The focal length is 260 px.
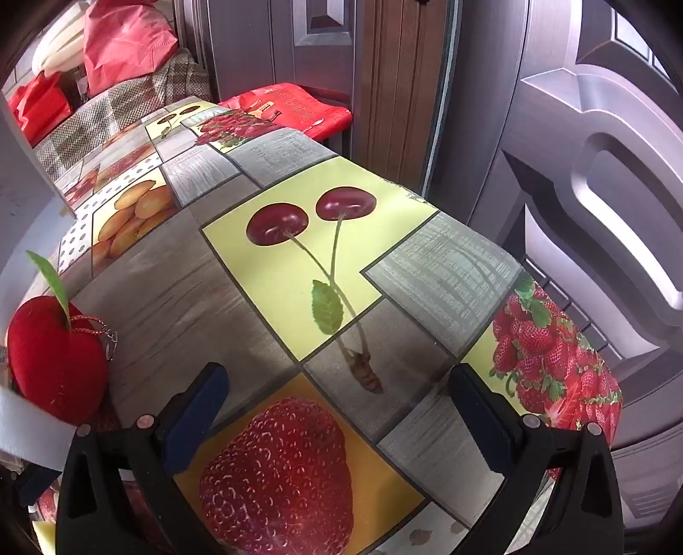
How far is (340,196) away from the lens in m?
0.173

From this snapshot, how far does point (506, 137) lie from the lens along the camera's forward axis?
27.5 cm

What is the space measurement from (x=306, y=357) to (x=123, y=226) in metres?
0.208

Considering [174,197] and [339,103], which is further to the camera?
[339,103]

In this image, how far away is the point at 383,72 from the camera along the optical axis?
24.1 cm

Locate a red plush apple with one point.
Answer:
[56,354]

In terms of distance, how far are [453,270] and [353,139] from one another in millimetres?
501

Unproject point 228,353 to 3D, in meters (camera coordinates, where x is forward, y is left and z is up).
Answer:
(0.114, 0.052, -0.030)

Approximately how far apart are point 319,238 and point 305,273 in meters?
0.026

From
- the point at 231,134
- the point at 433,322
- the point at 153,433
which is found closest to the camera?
the point at 153,433

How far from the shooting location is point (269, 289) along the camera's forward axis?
0.436ft

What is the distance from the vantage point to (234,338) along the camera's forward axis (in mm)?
118

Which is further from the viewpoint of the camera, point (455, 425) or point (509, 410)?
point (455, 425)

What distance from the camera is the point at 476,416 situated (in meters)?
0.079

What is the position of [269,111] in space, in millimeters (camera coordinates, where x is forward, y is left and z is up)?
(518, 169, 433)

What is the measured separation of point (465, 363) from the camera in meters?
0.100

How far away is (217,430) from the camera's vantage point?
0.309 feet

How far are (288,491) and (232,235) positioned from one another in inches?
5.80

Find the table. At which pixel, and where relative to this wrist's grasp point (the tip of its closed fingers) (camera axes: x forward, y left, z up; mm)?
(179,298), offset (2, 92, 31)
